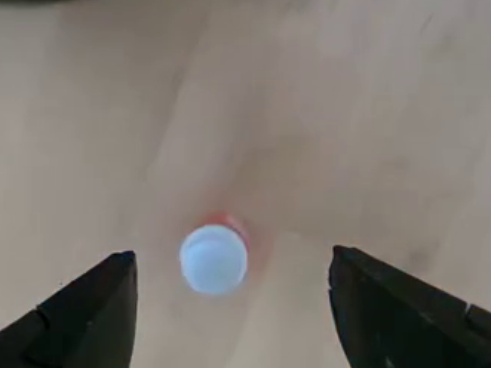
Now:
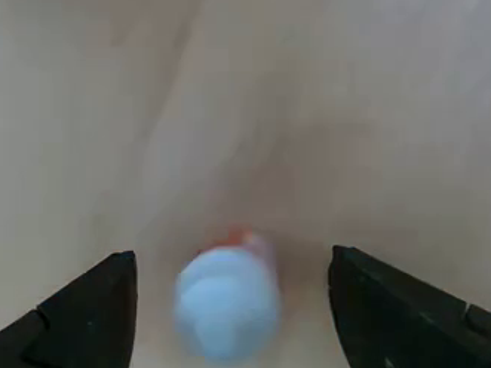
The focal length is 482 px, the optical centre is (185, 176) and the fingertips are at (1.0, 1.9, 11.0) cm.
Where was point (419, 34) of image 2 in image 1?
[347, 76]
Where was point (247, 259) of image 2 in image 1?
[228, 233]
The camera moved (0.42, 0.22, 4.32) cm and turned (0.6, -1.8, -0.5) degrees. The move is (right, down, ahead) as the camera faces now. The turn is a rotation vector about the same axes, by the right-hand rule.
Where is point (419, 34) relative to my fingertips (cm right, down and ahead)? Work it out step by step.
Match in image 1: (347, 76)
Lens distortion: small
With the camera's turn undone = (347, 76) rotated by (-0.6, 1.8, 0.5) degrees = (365, 82)
Disparity in x = 365 − 419 = -54 px
Pixels from centre = 365 − 185 = 180 px
Depth = (focal length × move right − pixels from centre × move ahead) / disparity = (482 × 0.42 − 180 × 4.32) / (-54) = (202.44 − 777.6) / (-54) = -575.16 / (-54) = 10.7 cm
Right of the camera = (x − centre x) × depth / focal length = (419 − 185) × 10.7 / 482 = 5.2 cm
Down from the camera = (y − centre y) × depth / focal length = (34 − 176) × 10.7 / 482 = -3.2 cm
Offset = (right, down, depth) − fingertips = (5.2, -3.2, 10.7) − (1.0, 1.9, 11.0) = (4.2, -5.1, -0.3) cm
If I closed now, would that point be between the fingertips? no
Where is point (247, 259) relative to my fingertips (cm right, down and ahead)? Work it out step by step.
Match in image 1: (228, 233)
Lens distortion: small
With the camera's turn undone = (228, 233) rotated by (-0.6, 1.8, 0.5) degrees = (243, 239)
Disparity in y = 239 − 259 = -20 px
Pixels from centre = 239 − 176 = 63 px
Depth = (focal length × move down − pixels from centre × move ahead) / disparity = (482 × 0.22 − 63 × 4.32) / (-20) = (106.04 − 272.16) / (-20) = -166.12 / (-20) = 8.3 cm
Right of the camera = (x − centre x) × depth / focal length = (247 − 185) × 8.3 / 482 = 1.1 cm
Down from the camera = (y − centre y) × depth / focal length = (259 − 176) × 8.3 / 482 = 1.4 cm
Offset = (right, down, depth) − fingertips = (1.1, 1.4, 8.3) − (1.0, 1.9, 11.0) = (0.1, -0.5, -2.7) cm
If I closed now, would that point be between the fingertips? maybe
